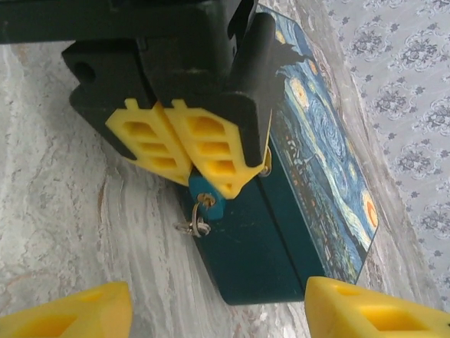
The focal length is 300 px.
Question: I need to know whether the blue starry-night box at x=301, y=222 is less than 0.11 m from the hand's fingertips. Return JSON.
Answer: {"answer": true}

